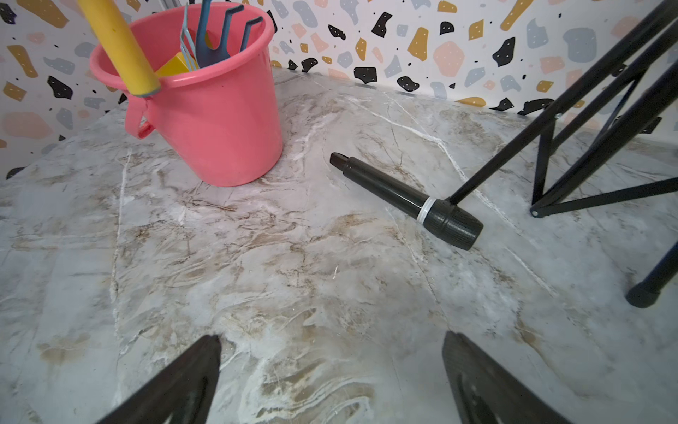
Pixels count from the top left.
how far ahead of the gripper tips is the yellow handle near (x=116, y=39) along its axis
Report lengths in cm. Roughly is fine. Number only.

16

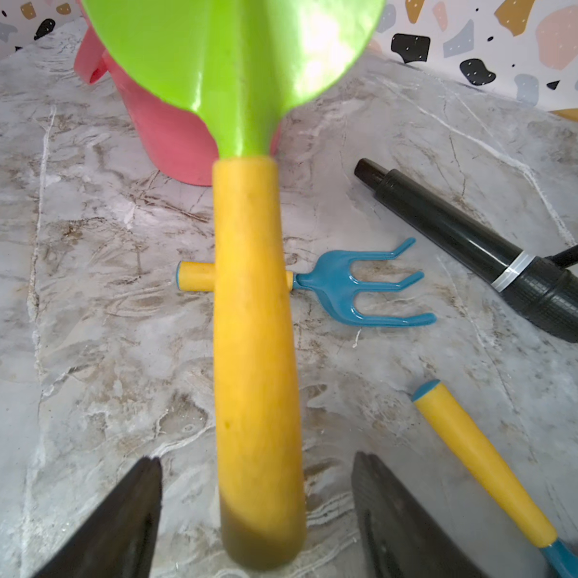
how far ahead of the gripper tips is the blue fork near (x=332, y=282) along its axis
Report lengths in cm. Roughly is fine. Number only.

20

